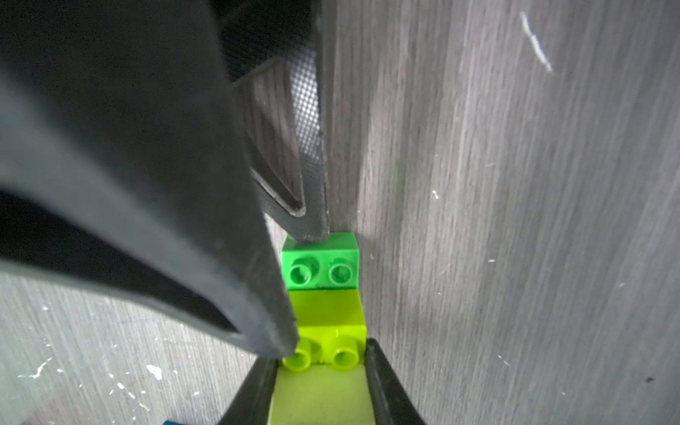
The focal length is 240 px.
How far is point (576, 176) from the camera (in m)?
0.100
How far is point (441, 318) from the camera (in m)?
0.122
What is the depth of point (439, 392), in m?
0.136
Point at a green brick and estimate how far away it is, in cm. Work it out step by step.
Position in the image: (317, 266)
Edge pixels: (320, 243), (321, 288)
Size in pixels = √((321 - 320)² + (288 - 243)²) = 45 px
Actual size ≈ 1.7 cm
Distance = focal length · actual size / size in pixels = 240 · 1.7 / 45 = 9.1 cm
